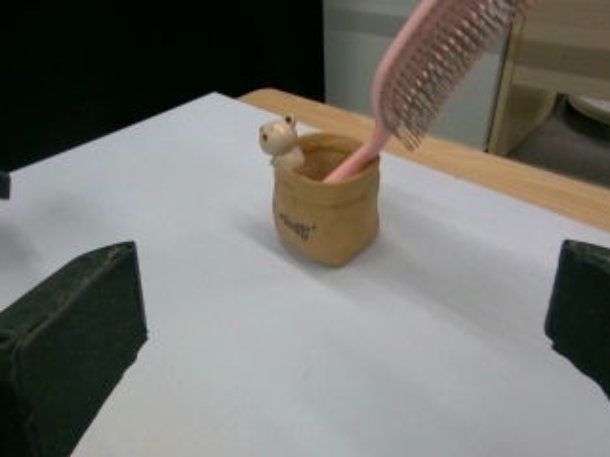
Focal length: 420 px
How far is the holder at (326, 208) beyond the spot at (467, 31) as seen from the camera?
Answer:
5.6 centimeters
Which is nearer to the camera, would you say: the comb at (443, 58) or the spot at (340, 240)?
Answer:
the comb at (443, 58)
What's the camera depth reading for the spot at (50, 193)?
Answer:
44.1 centimeters
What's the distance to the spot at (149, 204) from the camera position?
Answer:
40.8 centimeters
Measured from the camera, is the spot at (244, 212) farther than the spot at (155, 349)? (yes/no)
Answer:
yes
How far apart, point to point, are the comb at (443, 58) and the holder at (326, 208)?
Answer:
11.4 centimeters
